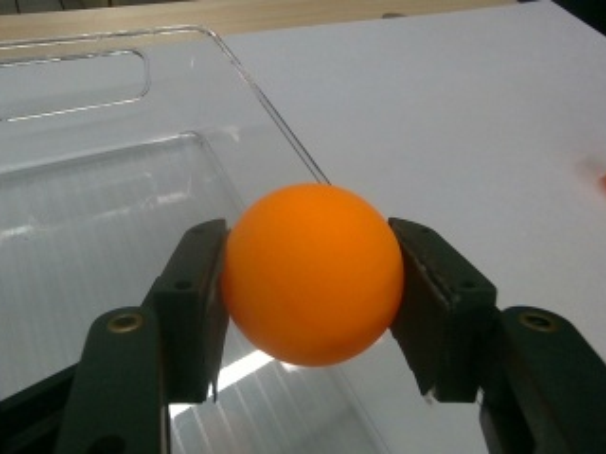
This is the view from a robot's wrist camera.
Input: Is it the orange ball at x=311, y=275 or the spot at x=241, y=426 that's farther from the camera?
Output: I'd go with the spot at x=241, y=426.
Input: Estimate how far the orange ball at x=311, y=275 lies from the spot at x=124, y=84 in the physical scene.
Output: It comes to 0.285 m.
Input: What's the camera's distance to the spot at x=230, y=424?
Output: Maybe 0.181 m.
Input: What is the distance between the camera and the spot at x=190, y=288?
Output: Maybe 0.069 m.
